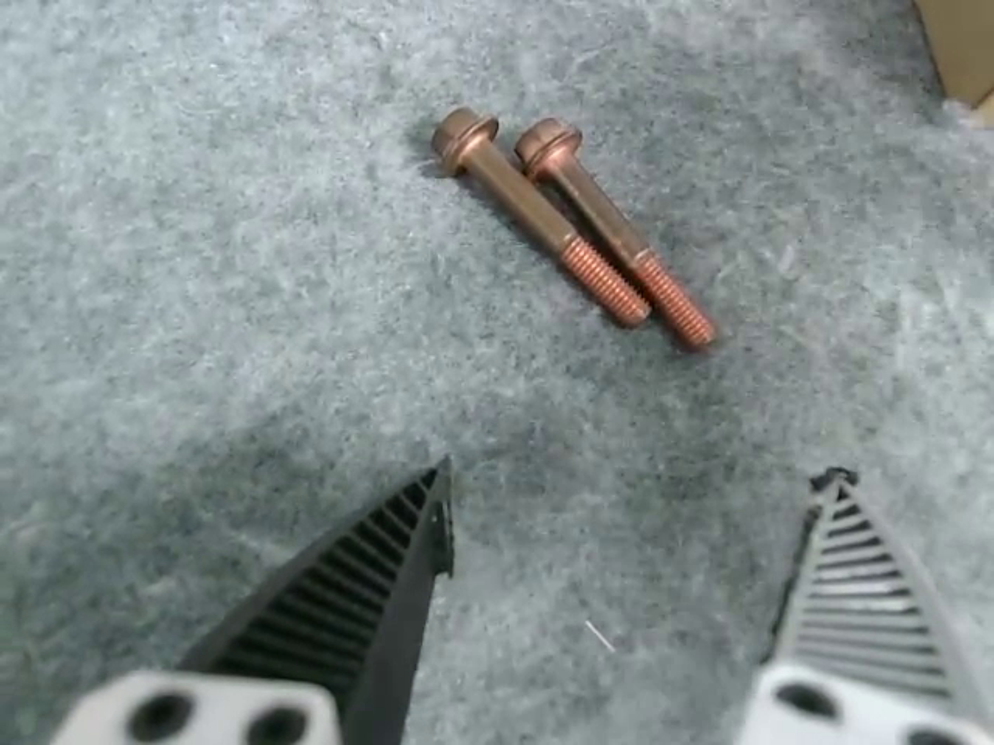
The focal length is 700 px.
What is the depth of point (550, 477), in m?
0.174
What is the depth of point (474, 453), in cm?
17.3
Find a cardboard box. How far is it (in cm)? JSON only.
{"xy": [957, 24], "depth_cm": 24.1}
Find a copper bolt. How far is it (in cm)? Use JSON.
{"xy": [463, 135], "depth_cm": 18.8}
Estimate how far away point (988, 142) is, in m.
0.232
